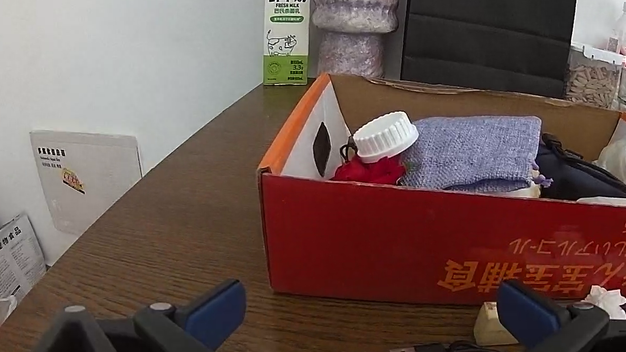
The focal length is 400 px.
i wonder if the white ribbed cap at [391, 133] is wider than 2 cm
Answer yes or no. yes
